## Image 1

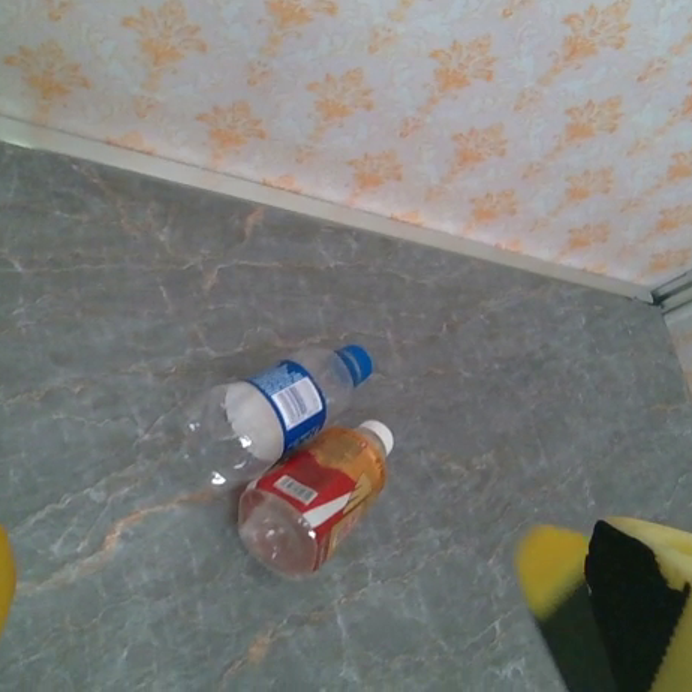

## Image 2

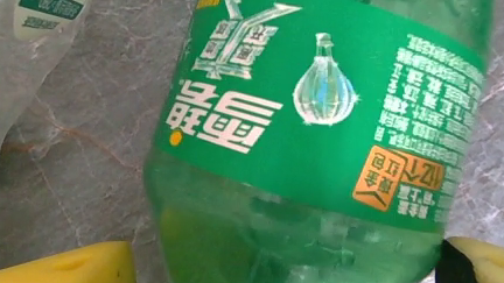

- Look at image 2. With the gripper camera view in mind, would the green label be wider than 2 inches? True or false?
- false
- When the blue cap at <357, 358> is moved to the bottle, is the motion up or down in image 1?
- down
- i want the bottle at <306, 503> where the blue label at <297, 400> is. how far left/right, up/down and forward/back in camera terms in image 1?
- left by 0.2 inches / up by 2.2 inches / forward by 1.7 inches
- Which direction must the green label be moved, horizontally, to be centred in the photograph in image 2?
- left
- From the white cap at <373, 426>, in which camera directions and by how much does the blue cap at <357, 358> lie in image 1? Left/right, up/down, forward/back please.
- left by 0.5 inches / up by 2.0 inches / forward by 0.2 inches
